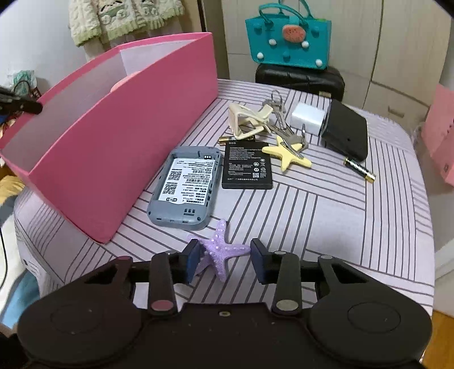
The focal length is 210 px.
The white charger or the pink box, which one's closer?
Comparing the pink box and the white charger, the smaller distance from the camera belongs to the pink box.
depth of the black case
The distance between the lens and the black case is 8.7 in.
Width across the black battery pack, please.
Width-wise, the black battery pack comes in at 2.0 in.
Between the teal bag and the yellow starfish seen at (288, 156), which is at greater depth?
Given the teal bag and the yellow starfish seen at (288, 156), the farther one from the lens is the teal bag.
